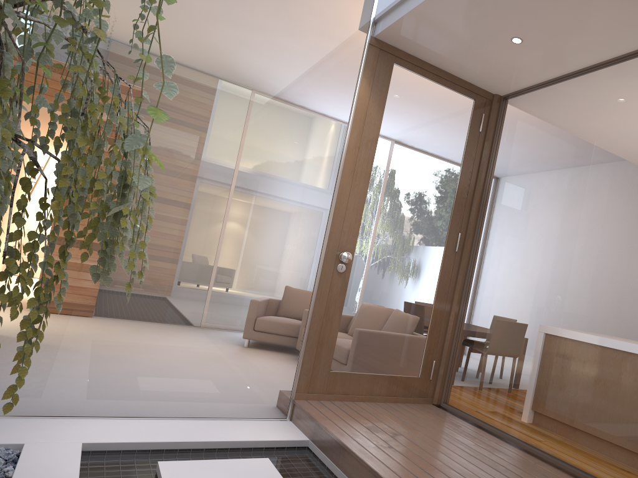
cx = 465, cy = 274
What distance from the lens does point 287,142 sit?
3269mm

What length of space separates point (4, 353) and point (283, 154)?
1.73 metres

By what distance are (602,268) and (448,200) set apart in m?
1.44

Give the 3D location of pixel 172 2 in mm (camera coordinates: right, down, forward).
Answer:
(-402, -367, 705)

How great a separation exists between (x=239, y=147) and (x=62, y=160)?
2264mm

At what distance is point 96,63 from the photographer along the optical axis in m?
1.02

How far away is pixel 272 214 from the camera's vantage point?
3.25m

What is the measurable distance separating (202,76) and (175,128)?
334mm

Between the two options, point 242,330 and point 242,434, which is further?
point 242,330

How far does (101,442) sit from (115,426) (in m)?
0.25

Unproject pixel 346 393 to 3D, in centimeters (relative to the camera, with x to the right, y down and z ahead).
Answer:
(-81, 82, 362)

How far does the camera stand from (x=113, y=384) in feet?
9.34

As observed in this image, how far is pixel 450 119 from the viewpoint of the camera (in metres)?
3.94

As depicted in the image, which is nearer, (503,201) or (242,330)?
(242,330)

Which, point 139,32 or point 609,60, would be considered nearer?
point 139,32

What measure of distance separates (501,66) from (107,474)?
126 inches

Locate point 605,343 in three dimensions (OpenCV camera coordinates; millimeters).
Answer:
(774, 381, 2895)

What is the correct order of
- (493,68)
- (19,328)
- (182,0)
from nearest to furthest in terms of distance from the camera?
(19,328) → (182,0) → (493,68)

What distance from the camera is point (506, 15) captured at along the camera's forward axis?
2980mm

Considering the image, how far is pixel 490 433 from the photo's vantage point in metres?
3.53

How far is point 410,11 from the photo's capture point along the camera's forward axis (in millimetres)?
3118

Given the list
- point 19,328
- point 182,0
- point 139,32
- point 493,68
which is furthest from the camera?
point 493,68

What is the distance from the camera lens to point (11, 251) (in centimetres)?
101
